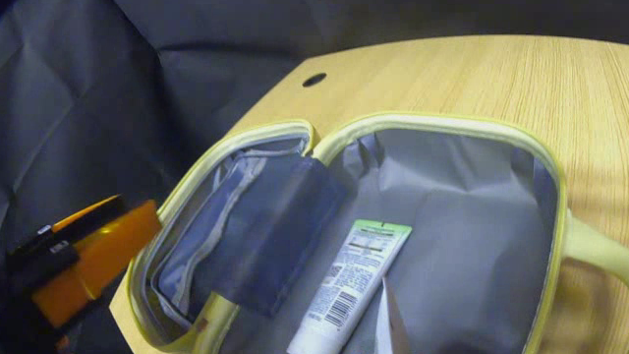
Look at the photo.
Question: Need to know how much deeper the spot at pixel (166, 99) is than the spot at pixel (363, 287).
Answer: The difference in camera distance, the spot at pixel (166, 99) minus the spot at pixel (363, 287), is 0.588 metres.

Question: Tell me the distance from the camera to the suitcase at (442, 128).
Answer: The z-distance from the camera to the suitcase at (442, 128) is 0.242 metres.

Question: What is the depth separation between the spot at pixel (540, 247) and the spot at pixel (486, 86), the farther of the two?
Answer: The spot at pixel (486, 86) is more remote from the camera than the spot at pixel (540, 247) by 0.171 metres.

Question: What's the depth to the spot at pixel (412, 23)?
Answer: From where the picture was taken, the spot at pixel (412, 23) is about 0.507 metres away.

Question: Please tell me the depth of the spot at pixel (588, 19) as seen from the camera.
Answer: By my estimate, the spot at pixel (588, 19) is 0.280 metres from the camera.

